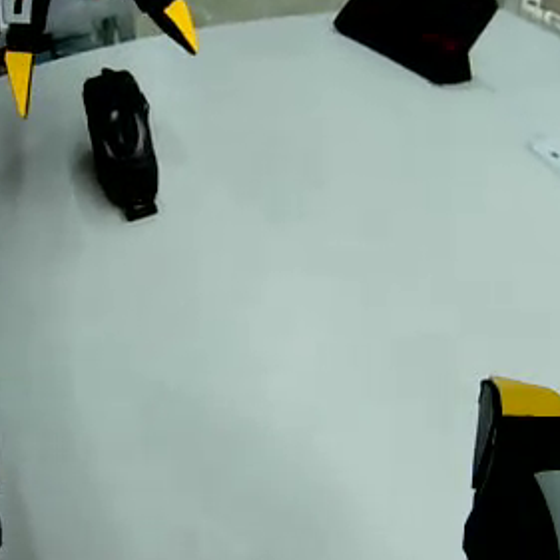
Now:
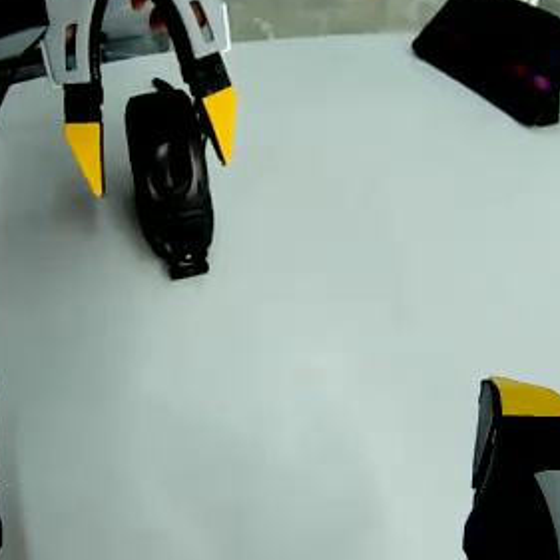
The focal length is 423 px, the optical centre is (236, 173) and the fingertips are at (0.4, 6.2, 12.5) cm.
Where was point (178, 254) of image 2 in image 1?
[131, 200]
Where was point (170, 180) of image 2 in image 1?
[121, 139]
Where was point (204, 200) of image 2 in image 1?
[149, 153]
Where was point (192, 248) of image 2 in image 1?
[143, 195]
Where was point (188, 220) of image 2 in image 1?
[140, 173]
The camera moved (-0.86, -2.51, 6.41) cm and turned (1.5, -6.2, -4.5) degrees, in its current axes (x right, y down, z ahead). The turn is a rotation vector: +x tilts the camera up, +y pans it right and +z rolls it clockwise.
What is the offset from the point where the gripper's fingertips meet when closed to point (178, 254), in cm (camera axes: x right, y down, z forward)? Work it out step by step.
Same point in image 1: (131, 200)
Lens distortion: small
Corrected for the turn = (131, 200) rotated by (-1.5, 6.2, 4.5) degrees = (176, 204)
Shift in y = 204 − 254 = -50 px
Pixels from centre = 204 − 173 = 31 px
Depth = (focal length × move down − pixels from centre × move ahead) ÷ shift = (423 × (-2.51) − 31 × 6.41) ÷ (-50) = (-1061.73 − 198.71) ÷ (-50) = -1260.44 ÷ (-50) = 25.2 cm
Right of the camera = (x − centre x) × depth ÷ focal length = (178 − 236) × 25.2 ÷ 423 = -3.5 cm
Down from the camera = (y − centre y) × depth ÷ focal length = (254 − 173) × 25.2 ÷ 423 = 4.8 cm
From the fingertips = (right, down, depth) − fingertips = (-3.5, 4.8, 25.2) − (0.4, 6.2, 12.5) = (-3.9, -1.4, 12.7) cm
Between the fingers? no
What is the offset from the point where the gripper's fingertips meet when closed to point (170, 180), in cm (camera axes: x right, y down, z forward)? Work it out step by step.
Same point in image 1: (121, 139)
Lens distortion: small
Corrected for the turn = (121, 139) rotated by (-1.5, 6.2, 4.5) degrees = (172, 144)
Shift in y = 144 − 180 = -36 px
Pixels from centre = 144 − 173 = -29 px
Depth = (focal length × move down − pixels from centre × move ahead) ÷ shift = (423 × (-2.51) − (-29) × 6.41) ÷ (-36) = (-1061.73 − (-185.89)) ÷ (-36) = -875.84 ÷ (-36) = 24.3 cm
Right of the camera = (x − centre x) × depth ÷ focal length = (170 − 236) × 24.3 ÷ 423 = -3.8 cm
Down from the camera = (y − centre y) × depth ÷ focal length = (180 − 173) × 24.3 ÷ 423 = 0.4 cm
From the fingertips = (right, down, depth) − fingertips = (-3.8, 0.4, 24.3) − (0.4, 6.2, 12.5) = (-4.2, -5.8, 11.8) cm
Between the fingers? no
